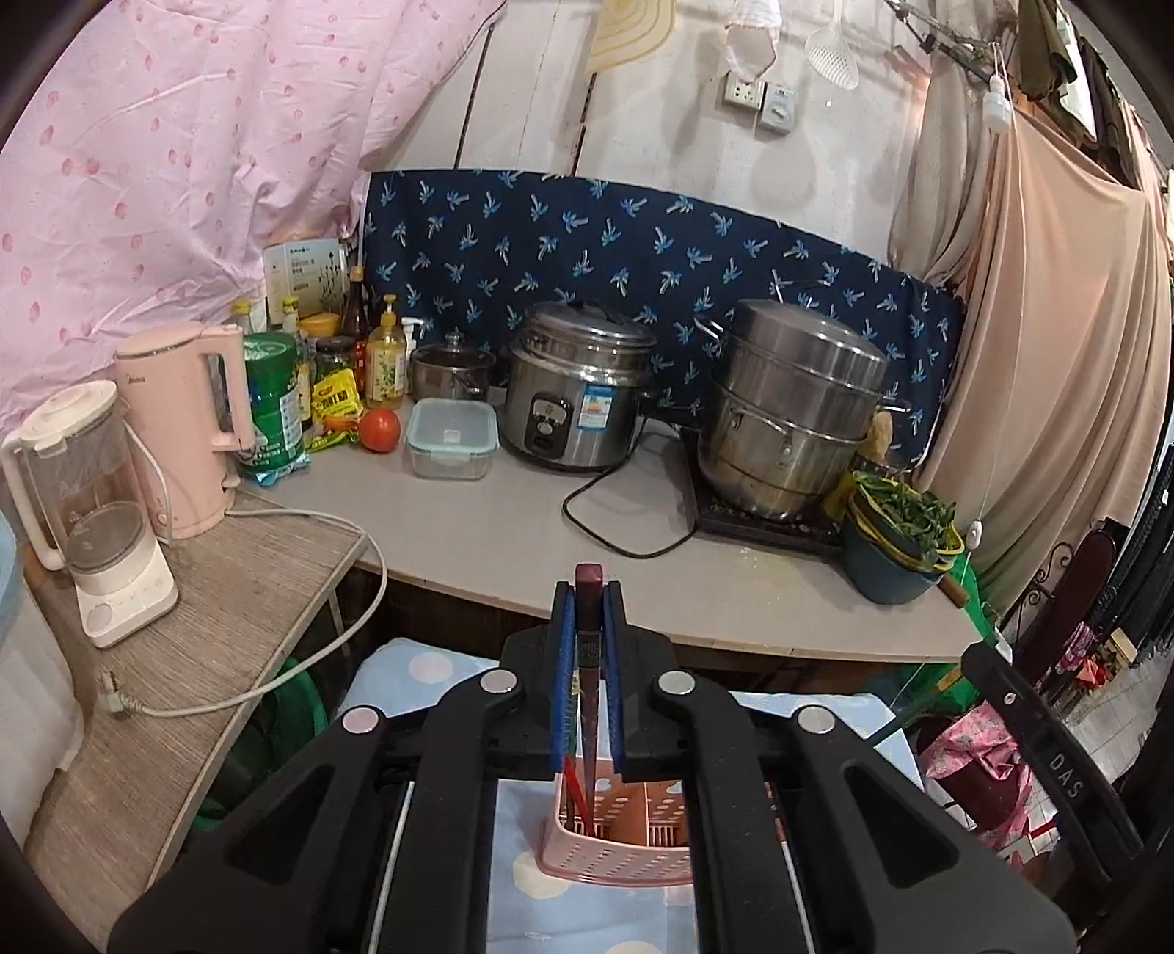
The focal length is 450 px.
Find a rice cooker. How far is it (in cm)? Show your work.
Position in the image: (577, 401)
Edge pixels: (509, 379), (641, 397)
Apparent size = √((641 − 509)² + (397 − 379)²) = 133 px
Physical size ≈ 22.4 cm
Distance = focal length × physical size / apparent size = 450 × 22.4 / 133 = 75.8 cm
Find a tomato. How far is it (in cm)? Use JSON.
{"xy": [380, 430], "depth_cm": 69.9}
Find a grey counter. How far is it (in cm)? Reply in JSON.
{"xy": [456, 529], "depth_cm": 59.9}
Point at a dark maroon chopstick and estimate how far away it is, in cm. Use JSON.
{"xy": [589, 661], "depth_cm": 11.9}
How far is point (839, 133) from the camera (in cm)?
73.6
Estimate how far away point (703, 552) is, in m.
0.668
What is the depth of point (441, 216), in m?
0.844
